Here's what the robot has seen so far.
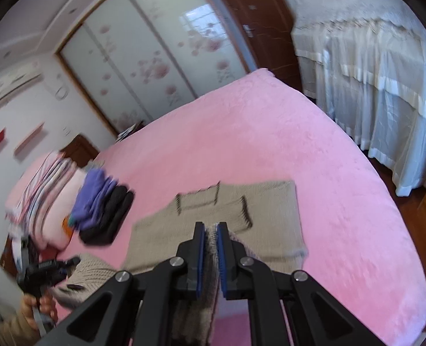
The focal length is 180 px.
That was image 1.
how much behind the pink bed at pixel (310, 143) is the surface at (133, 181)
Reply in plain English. About 16.2 inches further away.
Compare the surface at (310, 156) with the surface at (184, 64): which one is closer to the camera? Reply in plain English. It looks like the surface at (310, 156) is nearer.
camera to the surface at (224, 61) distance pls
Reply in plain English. It's about 69.0 inches away.
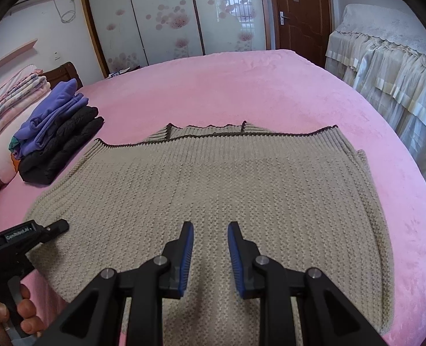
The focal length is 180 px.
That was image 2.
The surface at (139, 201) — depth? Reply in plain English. Roughly 8.3 inches.
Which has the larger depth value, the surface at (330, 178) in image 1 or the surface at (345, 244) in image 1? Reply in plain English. It's the surface at (330, 178) in image 1.
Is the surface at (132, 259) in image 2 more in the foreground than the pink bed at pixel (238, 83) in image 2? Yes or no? yes
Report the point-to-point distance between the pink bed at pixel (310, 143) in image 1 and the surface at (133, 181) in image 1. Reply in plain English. Roughly 32.8 inches.
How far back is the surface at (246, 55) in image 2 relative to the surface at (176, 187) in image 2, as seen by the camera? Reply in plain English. Depth difference is 27.0 inches.
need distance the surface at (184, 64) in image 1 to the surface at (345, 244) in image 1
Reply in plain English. 85.8 inches
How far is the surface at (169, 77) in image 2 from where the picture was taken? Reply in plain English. I'd estimate 28.8 inches.
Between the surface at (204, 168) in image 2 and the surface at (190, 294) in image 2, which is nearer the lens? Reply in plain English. The surface at (190, 294) in image 2 is nearer.
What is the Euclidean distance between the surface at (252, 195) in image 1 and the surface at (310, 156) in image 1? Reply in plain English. Close to 7.8 inches.
